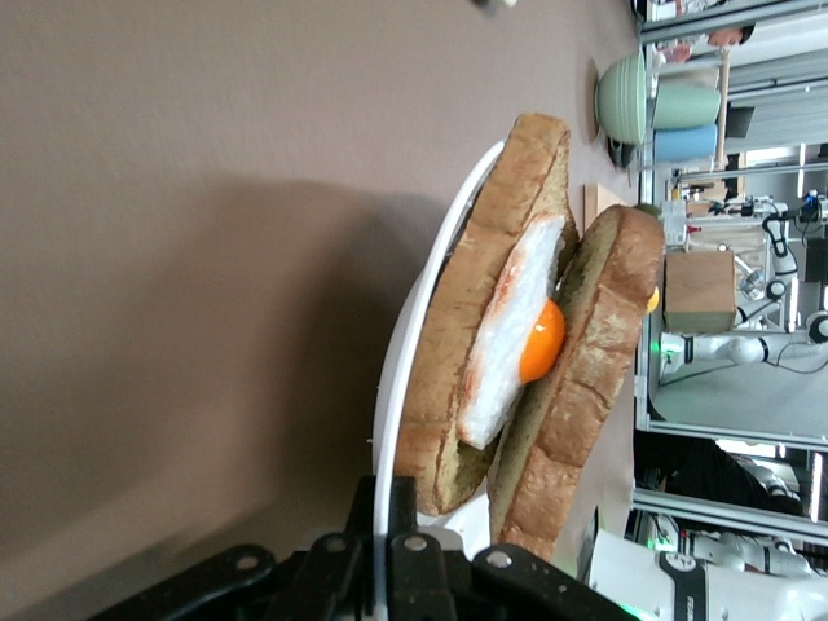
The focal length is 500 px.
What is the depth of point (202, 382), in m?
0.13
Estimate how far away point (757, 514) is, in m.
1.22
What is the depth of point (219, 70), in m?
0.14
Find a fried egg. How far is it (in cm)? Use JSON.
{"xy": [541, 340], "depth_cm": 17.0}
